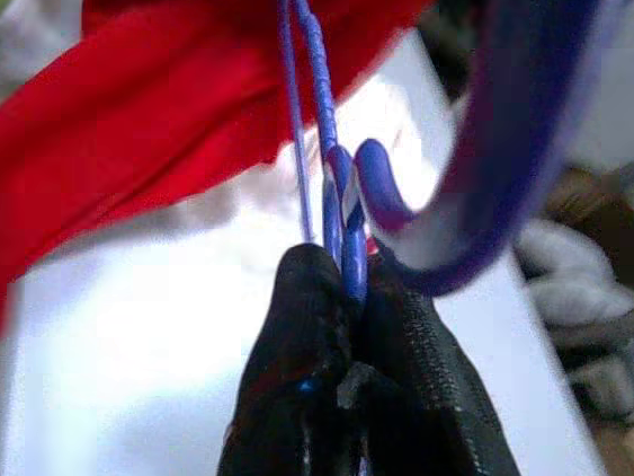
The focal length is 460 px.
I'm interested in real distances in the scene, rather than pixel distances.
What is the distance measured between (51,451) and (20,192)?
0.15 metres

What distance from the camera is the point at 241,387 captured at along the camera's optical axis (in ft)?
0.22

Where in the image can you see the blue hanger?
(336, 202)

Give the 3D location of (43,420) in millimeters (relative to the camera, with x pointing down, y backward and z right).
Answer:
(95, -236, -144)

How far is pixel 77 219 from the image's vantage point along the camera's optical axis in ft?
0.91

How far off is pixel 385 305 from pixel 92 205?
0.25m

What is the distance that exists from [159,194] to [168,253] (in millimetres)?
60

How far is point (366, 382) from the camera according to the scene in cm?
6.3

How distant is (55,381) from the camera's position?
249mm

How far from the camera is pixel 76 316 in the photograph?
0.27 meters

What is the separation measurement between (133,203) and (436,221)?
261 millimetres

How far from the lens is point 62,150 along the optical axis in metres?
0.27

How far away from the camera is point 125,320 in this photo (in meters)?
0.29

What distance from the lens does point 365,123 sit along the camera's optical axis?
0.50 m

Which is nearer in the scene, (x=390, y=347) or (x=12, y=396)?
(x=390, y=347)

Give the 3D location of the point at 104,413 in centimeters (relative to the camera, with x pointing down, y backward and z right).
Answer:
(10.0, -25.7, -12.1)

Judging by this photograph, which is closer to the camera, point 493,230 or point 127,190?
point 493,230

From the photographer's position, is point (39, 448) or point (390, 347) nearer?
point (390, 347)
